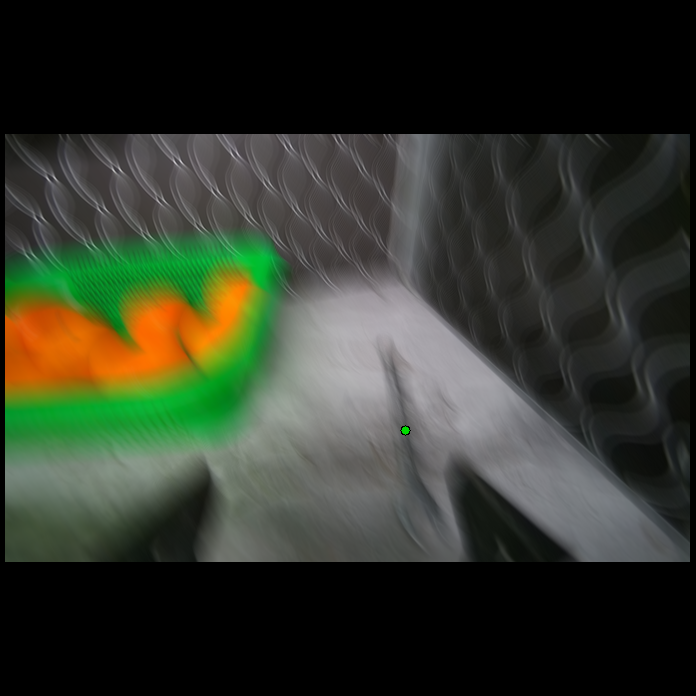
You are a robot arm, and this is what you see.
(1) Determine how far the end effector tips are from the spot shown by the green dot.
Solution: I'd put it at 0.150 m.
